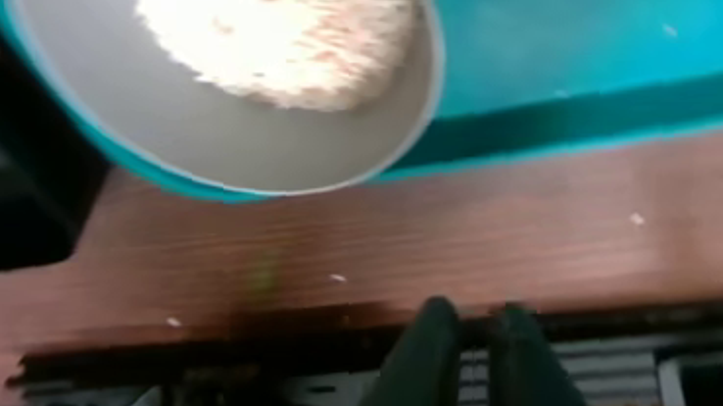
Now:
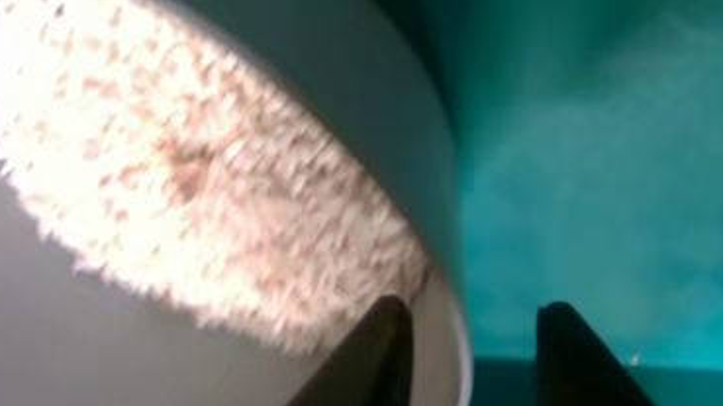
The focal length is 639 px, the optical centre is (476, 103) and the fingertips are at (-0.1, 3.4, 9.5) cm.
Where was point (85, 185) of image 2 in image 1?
[199, 14]
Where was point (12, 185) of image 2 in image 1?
[148, 27]
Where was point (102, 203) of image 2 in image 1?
[211, 21]
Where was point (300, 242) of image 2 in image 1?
[340, 22]
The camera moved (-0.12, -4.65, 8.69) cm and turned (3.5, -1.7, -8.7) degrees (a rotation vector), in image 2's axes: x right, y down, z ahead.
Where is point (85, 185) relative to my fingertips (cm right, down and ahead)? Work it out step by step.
In image 1: (199, 14)
Lens distortion: small
Corrected for the turn = (199, 14) rotated by (-3.5, 1.7, 8.7) degrees = (237, 16)
Parallax in y = 16 - 185 = -169 px
Pixels from centre = 16 - 103 = -87 px
Depth = (focal length · move down - pixels from centre · move ahead) / parallax = (639 · (-4.65) - (-87) · 8.69) / (-169) = (-2971.35 - (-756.03)) / (-169) = -2215.32 / (-169) = 13.1 cm
Right of the camera = (x - centre x) · depth / focal length = (85 - 476) · 13.1 / 639 = -8.0 cm
Down from the camera = (y - centre y) · depth / focal length = (185 - 103) · 13.1 / 639 = 1.7 cm
From the fingertips = (right, down, depth) - fingertips = (-8.0, 1.7, 13.1) - (-0.1, 3.4, 9.5) = (-7.9, -1.7, 3.6) cm
Is that point where the fingertips would close? no
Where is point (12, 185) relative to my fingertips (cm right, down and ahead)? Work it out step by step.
In image 1: (148, 27)
Lens distortion: small
Corrected for the turn = (148, 27) rotated by (-3.5, 1.7, 8.7) degrees = (186, 21)
Parallax in x = 186 - 12 = 174 px
Pixels from centre = 186 - 476 = -290 px
Depth = (focal length · move right - pixels from centre · move ahead) / parallax = (639 · (-0.12) - (-290) · 8.69) / 174 = (-76.68 - (-2520.1)) / 174 = 2443.42 / 174 = 14.0 cm
Right of the camera = (x - centre x) · depth / focal length = (12 - 476) · 14.0 / 639 = -10.2 cm
Down from the camera = (y - centre y) · depth / focal length = (185 - 103) · 14.0 / 639 = 1.8 cm
From the fingertips = (right, down, depth) - fingertips = (-10.2, 1.8, 14.0) - (-0.1, 3.4, 9.5) = (-10.1, -1.6, 4.5) cm
Is that point where the fingertips would close? no
